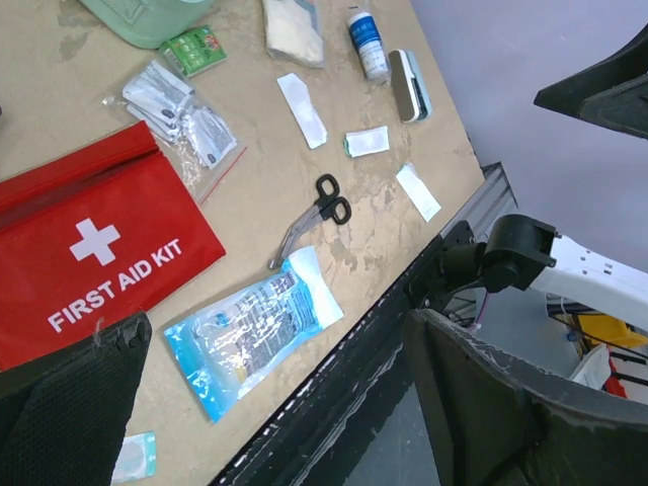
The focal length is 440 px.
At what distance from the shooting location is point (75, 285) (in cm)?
30.8

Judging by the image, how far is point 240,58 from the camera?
0.462 meters

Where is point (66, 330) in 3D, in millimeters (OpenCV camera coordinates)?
(-183, 62, 299)

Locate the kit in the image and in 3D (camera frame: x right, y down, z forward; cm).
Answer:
(87, 253), at (-17.7, 0.8, 31.7)

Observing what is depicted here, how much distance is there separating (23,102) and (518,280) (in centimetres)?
54.0

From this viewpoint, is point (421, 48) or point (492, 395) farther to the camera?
point (421, 48)

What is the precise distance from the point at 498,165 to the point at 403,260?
36.3 cm

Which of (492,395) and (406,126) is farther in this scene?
(406,126)

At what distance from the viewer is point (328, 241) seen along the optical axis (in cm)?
50.6

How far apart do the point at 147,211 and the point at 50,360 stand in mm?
273

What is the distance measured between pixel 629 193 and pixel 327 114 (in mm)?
530

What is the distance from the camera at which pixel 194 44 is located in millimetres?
403

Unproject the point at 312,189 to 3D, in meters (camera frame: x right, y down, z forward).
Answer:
(-0.014, -0.061, 0.503)

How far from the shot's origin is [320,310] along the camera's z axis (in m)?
0.459

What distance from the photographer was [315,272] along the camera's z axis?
45.7 cm

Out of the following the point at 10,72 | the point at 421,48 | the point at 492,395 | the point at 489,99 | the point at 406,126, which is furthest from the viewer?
the point at 489,99

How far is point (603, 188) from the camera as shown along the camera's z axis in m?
0.740

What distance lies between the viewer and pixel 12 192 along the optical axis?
0.946 feet
